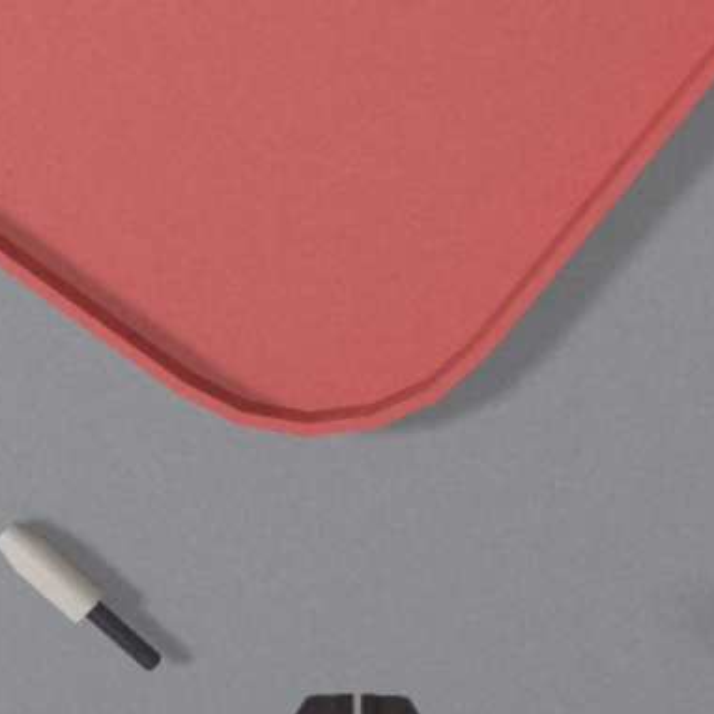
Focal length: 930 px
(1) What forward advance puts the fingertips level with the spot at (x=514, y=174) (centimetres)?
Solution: About 6.0cm
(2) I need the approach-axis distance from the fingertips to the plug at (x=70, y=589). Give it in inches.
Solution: About 2.1in
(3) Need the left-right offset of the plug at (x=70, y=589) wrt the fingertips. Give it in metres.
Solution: 0.056m to the left
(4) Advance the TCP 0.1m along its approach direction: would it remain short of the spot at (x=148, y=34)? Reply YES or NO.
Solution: NO
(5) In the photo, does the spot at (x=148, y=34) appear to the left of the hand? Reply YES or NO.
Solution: YES
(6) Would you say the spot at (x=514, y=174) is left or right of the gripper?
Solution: Right
